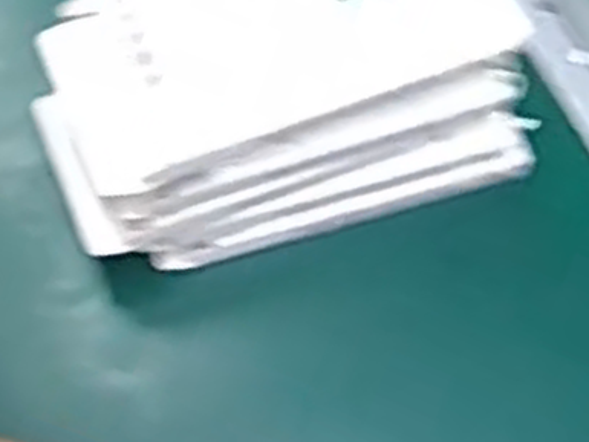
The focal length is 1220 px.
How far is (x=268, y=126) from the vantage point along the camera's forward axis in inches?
16.63

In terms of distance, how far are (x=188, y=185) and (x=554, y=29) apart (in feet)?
0.665

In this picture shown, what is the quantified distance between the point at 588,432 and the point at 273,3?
22.1cm

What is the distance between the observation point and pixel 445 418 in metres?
0.527

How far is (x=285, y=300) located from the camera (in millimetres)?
529

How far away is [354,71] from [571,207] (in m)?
0.129

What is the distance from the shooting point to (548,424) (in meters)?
0.514

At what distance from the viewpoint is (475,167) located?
490 mm

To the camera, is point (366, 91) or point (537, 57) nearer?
point (366, 91)

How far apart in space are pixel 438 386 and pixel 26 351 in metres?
0.179

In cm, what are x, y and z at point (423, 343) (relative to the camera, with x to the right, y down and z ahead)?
(5.5, 5.3, 52.7)

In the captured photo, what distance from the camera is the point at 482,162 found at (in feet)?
1.612

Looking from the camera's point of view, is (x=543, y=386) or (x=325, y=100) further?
(x=543, y=386)

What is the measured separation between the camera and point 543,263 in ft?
1.676

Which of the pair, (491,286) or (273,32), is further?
(491,286)

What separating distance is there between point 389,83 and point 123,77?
9.4 cm

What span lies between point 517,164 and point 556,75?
0.188 ft

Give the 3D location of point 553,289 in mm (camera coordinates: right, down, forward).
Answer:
(108, 29, 511)

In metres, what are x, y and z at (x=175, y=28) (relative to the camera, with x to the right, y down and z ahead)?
(-0.042, -0.068, 0.431)

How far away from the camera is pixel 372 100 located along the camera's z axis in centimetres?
43.0

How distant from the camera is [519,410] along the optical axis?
51.7 centimetres
